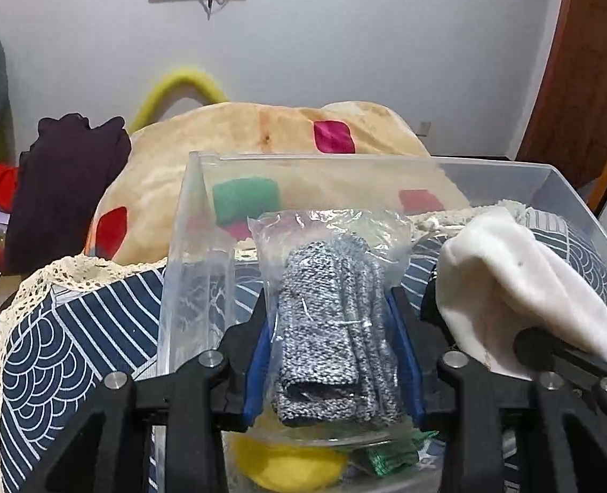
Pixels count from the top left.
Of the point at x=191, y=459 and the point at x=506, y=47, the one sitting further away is the point at x=506, y=47.
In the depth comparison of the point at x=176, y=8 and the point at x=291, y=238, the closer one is the point at x=291, y=238.
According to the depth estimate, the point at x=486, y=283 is 11 centimeters from the camera.
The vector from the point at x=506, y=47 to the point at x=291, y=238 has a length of 211 centimeters.
